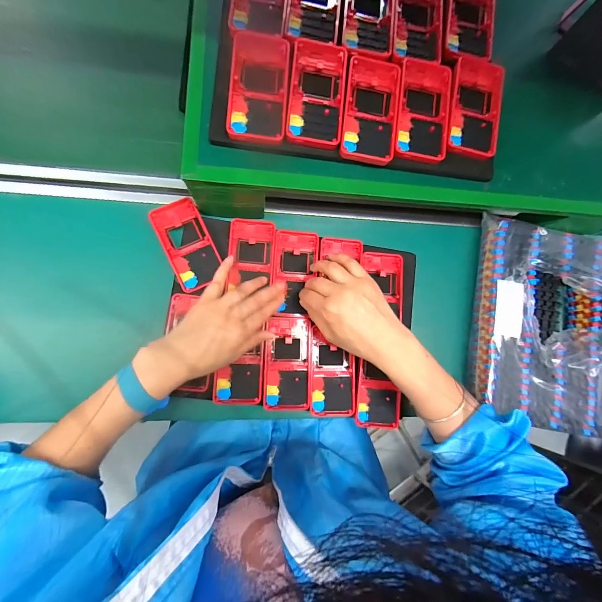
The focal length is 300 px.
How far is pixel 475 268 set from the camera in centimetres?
48.1

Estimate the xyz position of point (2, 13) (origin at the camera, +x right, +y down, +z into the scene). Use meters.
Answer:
(-1.233, -1.186, 1.232)

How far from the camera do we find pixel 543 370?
0.43m

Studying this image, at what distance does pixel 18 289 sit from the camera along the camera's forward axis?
0.52 metres

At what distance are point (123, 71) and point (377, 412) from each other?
7.163 feet

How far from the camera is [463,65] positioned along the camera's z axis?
1.243 feet

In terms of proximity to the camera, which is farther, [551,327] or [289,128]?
[551,327]

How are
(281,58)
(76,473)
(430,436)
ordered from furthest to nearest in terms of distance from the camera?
(430,436) → (281,58) → (76,473)

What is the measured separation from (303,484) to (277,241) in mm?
307

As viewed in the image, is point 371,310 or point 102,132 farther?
point 102,132

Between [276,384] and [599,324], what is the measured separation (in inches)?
19.21

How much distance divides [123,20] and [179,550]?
2108 millimetres

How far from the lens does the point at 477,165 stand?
375mm

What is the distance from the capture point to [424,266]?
463mm

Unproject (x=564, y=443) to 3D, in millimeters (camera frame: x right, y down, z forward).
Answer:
(1098, 594, 1245)

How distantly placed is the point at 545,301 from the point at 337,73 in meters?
0.43

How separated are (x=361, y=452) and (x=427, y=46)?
59.7 centimetres

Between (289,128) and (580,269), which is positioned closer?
(289,128)

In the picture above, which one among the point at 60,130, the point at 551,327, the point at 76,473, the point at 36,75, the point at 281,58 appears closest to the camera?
the point at 76,473

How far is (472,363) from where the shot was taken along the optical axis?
1.482ft

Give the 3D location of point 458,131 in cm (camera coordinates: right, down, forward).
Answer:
(19.4, -20.9, 36.9)

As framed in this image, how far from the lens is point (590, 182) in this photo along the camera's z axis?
18.30 inches

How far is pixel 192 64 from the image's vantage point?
13.87 inches
